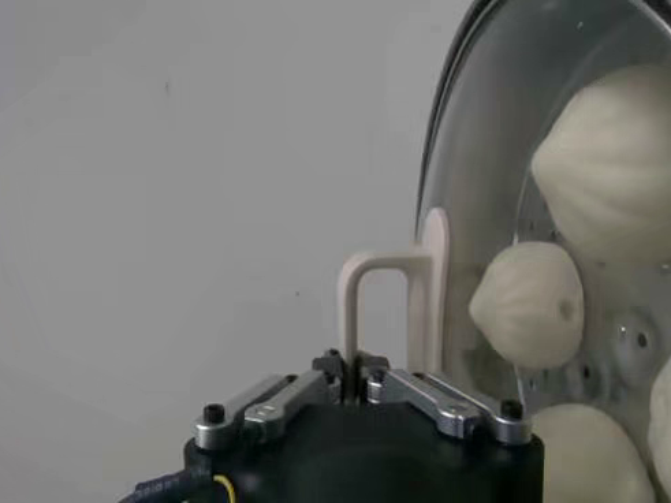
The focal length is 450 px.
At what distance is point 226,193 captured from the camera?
49.2 centimetres

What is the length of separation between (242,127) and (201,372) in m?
0.284

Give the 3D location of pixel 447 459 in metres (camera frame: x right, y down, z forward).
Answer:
(0.035, 0.065, 0.139)

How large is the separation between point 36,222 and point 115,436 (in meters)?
0.271

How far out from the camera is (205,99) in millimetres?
477

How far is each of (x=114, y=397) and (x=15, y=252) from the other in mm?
203

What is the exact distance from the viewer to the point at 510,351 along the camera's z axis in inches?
10.56

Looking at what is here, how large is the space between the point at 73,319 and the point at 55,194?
0.144 m

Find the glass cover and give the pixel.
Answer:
(485, 164)

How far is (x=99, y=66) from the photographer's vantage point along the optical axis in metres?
0.469

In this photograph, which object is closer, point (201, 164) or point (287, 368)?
point (201, 164)

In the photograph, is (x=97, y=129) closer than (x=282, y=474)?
No

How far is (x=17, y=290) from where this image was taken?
51.0 cm

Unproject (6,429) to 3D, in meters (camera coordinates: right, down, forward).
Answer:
(-0.406, 0.219, 0.536)

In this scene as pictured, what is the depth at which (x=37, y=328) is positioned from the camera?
517 millimetres

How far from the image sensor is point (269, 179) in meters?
0.491

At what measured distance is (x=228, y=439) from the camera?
150 millimetres

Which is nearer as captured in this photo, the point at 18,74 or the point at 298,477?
the point at 298,477
